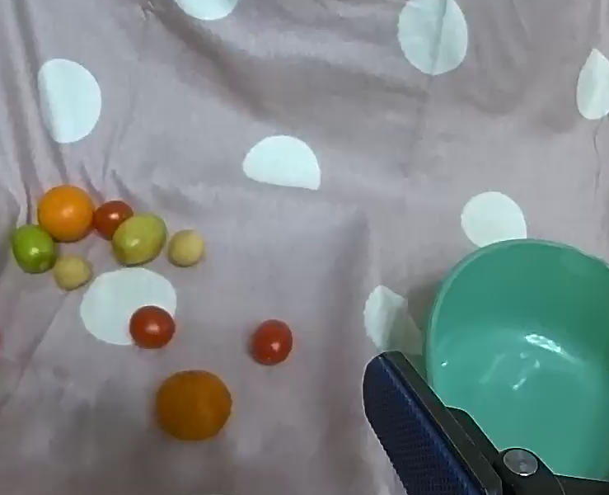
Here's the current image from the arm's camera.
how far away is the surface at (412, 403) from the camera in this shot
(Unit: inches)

~4.0 in.

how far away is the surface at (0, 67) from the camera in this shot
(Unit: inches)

~14.2 in.

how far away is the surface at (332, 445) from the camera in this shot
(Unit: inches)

~10.4 in.

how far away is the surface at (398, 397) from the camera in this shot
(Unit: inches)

~4.2 in.

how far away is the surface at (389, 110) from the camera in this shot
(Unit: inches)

~17.2 in.

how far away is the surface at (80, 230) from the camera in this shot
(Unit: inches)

~14.4 in.

